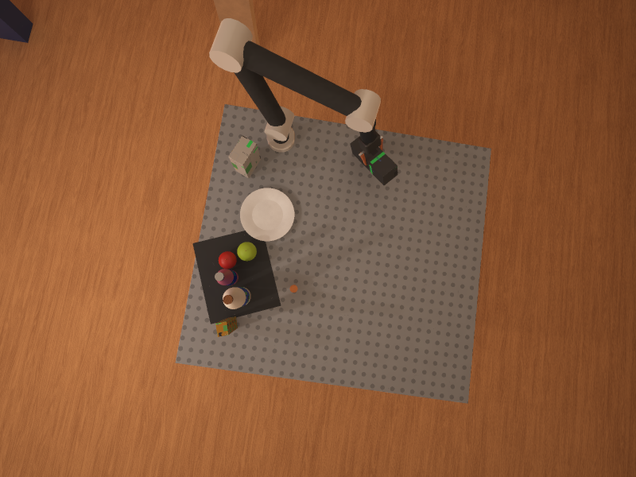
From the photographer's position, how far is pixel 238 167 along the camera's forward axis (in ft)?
4.78

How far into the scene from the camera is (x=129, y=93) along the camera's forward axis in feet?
7.52

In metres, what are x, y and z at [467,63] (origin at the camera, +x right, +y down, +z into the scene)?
(0.984, -1.158, 2.449)

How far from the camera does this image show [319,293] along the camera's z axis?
150.9 centimetres

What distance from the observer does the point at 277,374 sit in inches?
57.51

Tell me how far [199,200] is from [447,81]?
5.790 feet

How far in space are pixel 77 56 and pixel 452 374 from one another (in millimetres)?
2757

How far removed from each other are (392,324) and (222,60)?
1125 mm

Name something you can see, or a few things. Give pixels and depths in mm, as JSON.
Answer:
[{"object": "box", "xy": [245, 157], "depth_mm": 1380}, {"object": "bottle", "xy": [236, 297], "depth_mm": 1259}, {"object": "plate", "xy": [267, 214], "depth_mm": 1531}]

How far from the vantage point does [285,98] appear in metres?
2.35

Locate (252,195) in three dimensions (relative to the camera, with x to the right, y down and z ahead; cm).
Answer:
(-27.0, -17.8, 152.4)

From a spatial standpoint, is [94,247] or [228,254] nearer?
[228,254]

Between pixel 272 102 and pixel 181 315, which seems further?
pixel 181 315

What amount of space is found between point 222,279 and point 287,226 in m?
0.37

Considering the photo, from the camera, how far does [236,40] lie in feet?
3.21

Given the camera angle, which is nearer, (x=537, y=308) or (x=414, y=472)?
(x=414, y=472)

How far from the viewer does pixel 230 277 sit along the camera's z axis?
1.34 metres

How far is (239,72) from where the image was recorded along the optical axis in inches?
42.29
